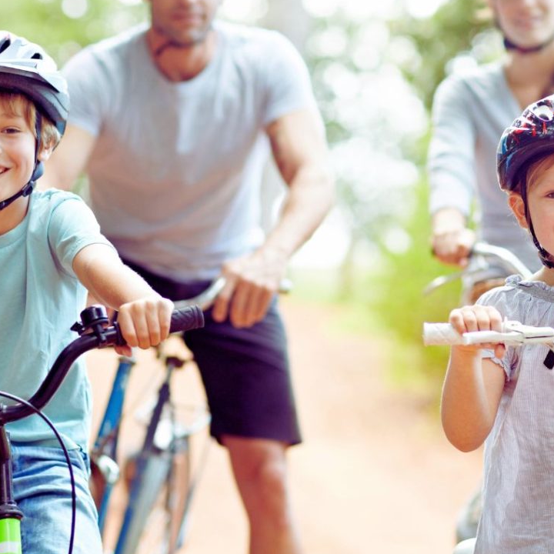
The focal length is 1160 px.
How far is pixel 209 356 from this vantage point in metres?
4.66

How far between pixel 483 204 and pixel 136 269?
143 centimetres

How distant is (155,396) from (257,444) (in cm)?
86

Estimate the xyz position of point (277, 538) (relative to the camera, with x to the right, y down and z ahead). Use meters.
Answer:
(0.00, 1.02, 4.57)

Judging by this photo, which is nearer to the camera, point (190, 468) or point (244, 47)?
point (244, 47)

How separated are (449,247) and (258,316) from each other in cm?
75

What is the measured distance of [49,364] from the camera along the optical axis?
10.1ft

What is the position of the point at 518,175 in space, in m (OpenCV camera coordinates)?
(0.64, -0.27, 3.05)

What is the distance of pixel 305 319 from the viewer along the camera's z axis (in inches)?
943

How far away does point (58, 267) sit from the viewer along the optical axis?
3.15 metres

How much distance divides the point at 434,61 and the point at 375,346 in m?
6.37

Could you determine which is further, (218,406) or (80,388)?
(218,406)

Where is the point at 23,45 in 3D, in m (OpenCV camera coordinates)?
(-0.70, -0.64, 3.20)

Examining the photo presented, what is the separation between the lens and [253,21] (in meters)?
24.7

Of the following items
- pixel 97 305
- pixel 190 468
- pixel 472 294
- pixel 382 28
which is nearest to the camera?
pixel 97 305

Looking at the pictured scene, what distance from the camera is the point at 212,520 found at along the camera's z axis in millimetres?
9487

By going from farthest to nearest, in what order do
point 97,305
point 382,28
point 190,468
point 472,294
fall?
point 382,28, point 190,468, point 472,294, point 97,305

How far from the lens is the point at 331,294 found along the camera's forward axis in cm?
3205

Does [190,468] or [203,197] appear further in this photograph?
[190,468]

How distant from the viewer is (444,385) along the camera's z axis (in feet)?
9.29

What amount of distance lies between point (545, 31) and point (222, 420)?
1967 millimetres

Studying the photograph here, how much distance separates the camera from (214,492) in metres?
10.5

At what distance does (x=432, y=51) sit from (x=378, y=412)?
15.2 ft
